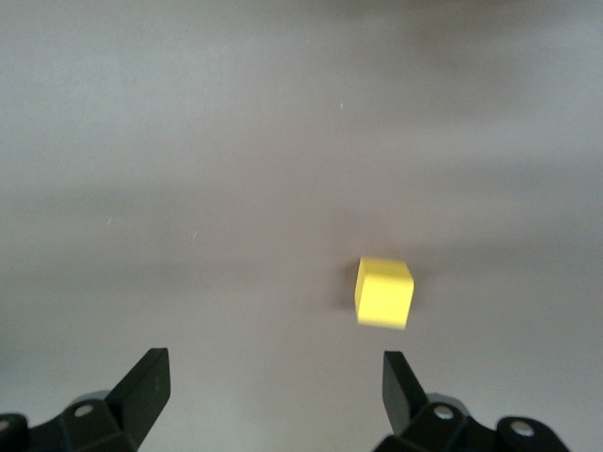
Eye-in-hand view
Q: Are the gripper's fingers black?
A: Yes, both of the gripper's fingers are black.
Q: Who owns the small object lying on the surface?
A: Can't tell from the photo.
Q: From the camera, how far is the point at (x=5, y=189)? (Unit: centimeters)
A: 41 cm.
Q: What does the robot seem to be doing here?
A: It seems to be getting ready to pick up a yellow block.
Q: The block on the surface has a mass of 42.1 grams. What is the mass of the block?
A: The block has a mass of 42.1 grams.
